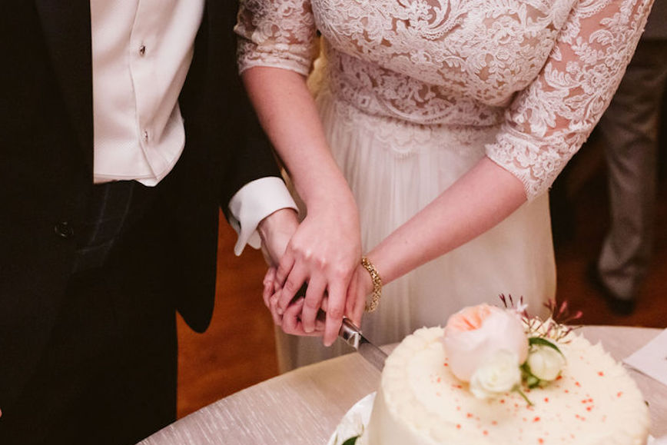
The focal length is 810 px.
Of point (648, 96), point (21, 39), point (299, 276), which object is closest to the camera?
point (21, 39)

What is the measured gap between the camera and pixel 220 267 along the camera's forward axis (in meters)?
3.62

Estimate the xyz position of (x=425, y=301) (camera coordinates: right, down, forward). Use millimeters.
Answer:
(197, 170, 1744)

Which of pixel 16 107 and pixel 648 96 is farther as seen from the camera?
pixel 648 96

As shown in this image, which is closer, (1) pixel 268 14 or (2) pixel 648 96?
(1) pixel 268 14

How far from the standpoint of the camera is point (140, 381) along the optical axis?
153cm

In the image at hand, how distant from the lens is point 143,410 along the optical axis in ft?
5.11

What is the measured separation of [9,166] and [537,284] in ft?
3.75

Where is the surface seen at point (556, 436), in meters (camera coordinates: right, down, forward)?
(0.23, 0.22, 0.84)

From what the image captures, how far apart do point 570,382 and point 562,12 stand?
2.24ft

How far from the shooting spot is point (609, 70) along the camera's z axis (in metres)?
1.35

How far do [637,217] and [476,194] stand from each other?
210 centimetres

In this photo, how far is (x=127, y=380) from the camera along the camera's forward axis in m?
1.52

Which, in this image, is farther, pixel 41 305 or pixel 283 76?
pixel 283 76

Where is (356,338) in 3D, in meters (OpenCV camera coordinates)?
(0.04, 0.18, 1.27)

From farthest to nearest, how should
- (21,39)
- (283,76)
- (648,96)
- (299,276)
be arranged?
(648,96), (283,76), (299,276), (21,39)

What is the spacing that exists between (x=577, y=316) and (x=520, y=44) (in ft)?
1.92

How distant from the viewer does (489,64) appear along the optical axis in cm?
140

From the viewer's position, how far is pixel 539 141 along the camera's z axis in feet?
4.59

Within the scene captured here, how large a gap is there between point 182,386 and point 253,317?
52 cm

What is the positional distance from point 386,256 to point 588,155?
2481 millimetres

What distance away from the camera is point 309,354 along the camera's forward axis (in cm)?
180

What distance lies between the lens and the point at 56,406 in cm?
136
